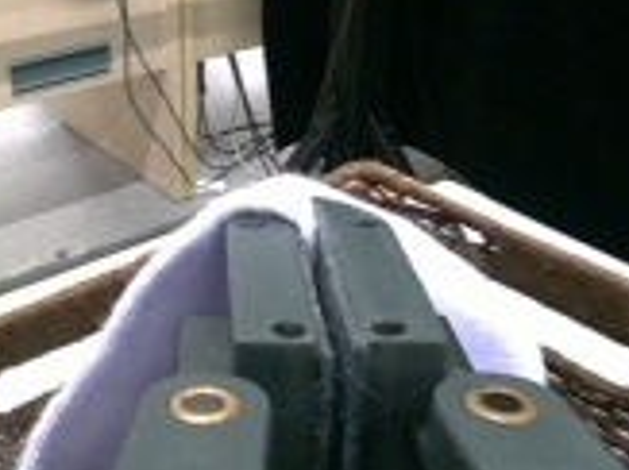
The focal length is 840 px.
Relative to the camera, the spot at pixel (x=526, y=406) sits at a depth of 0.07 meters.
The spot at pixel (x=611, y=5) lies at roughly 1.35 meters from the camera.
The depth of the spot at pixel (x=329, y=167) is 1.75 meters.
The distance between the lens and the spot at pixel (x=214, y=94) is 1.96 meters.
Measured point to point, the spot at pixel (x=113, y=52) and the spot at pixel (x=526, y=406) are 1.68 meters apart.
In terms of distance to the camera, between the spot at pixel (x=588, y=78) and the spot at pixel (x=113, y=52) the larger belongs to the spot at pixel (x=113, y=52).
The distance separating the spot at pixel (x=214, y=94) and the spot at pixel (x=329, y=167) is roughly 0.39 meters.
